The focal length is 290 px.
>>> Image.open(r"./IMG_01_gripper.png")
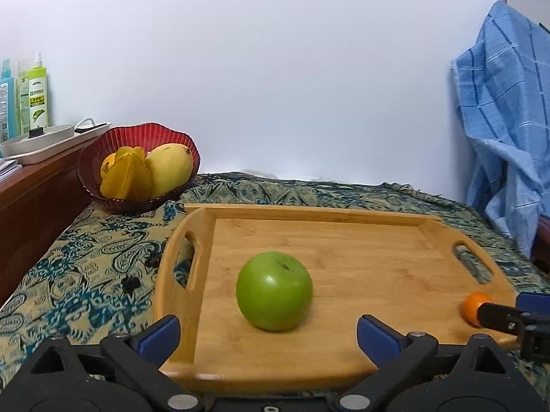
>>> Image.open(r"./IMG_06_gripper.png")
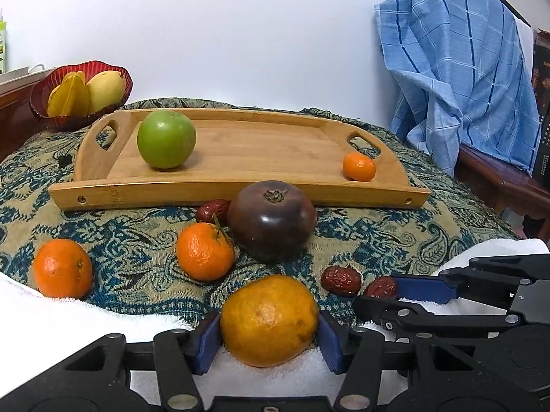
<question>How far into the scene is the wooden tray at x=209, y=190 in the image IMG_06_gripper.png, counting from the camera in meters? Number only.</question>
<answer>0.241</answer>
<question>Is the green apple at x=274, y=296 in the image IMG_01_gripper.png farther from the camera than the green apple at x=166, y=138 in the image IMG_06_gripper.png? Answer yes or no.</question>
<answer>no</answer>
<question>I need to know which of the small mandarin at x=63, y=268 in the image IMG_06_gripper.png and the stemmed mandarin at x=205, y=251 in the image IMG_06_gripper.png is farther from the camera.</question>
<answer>stemmed mandarin</answer>
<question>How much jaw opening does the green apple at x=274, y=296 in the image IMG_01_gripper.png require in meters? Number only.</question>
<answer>0.059</answer>
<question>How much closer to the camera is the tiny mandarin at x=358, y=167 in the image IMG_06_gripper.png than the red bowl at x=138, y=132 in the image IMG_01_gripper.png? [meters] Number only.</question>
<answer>0.228</answer>
